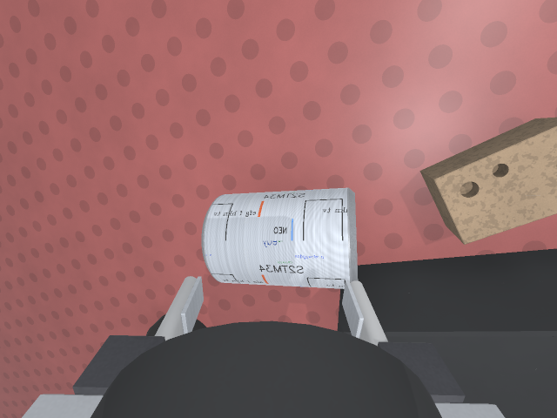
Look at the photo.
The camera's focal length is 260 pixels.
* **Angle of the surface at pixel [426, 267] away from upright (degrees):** 0
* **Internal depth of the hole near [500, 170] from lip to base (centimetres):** 1.3
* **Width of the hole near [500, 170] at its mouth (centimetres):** 0.8
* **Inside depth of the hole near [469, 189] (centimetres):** 1.0
